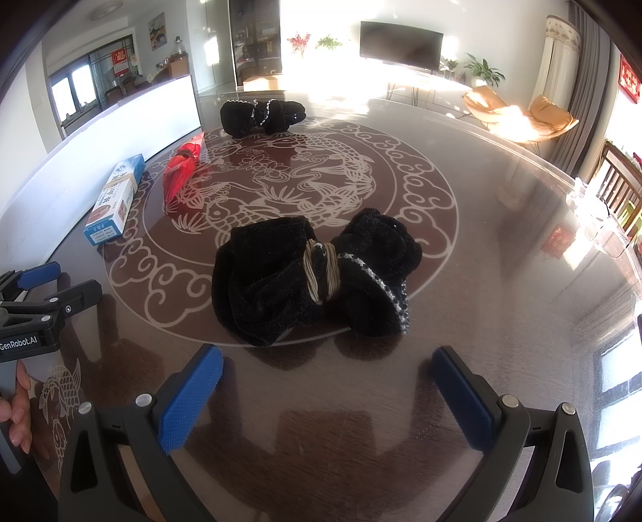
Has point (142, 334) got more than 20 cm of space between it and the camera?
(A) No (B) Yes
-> (A)
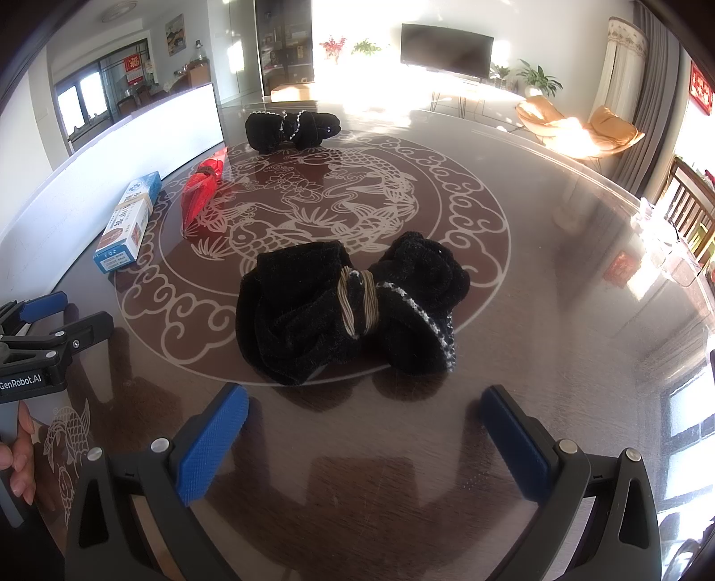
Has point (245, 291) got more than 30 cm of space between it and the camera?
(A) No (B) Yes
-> (A)
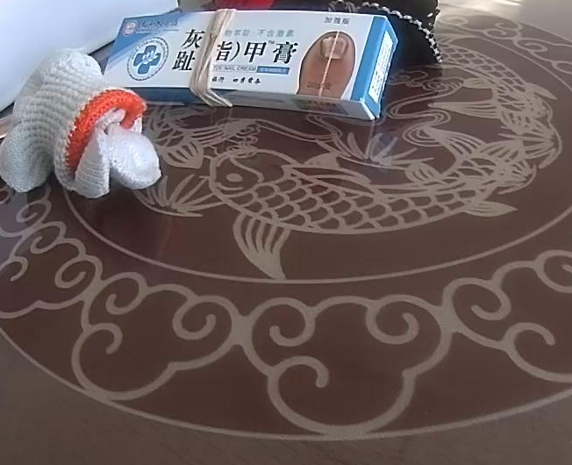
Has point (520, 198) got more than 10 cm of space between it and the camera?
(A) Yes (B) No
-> (A)
